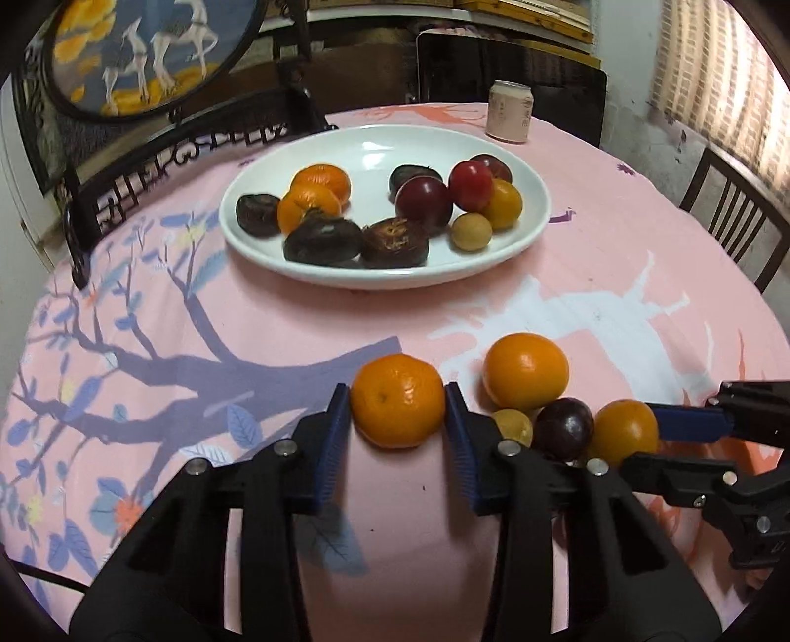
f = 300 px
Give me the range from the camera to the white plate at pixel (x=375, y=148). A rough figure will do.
29 cm.
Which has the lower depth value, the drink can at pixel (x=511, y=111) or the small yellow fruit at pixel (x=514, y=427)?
The small yellow fruit, it seems.
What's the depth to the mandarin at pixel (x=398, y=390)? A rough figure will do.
The mandarin at pixel (x=398, y=390) sits about 11 cm away.
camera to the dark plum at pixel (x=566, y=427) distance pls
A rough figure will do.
Depth: 10 cm.
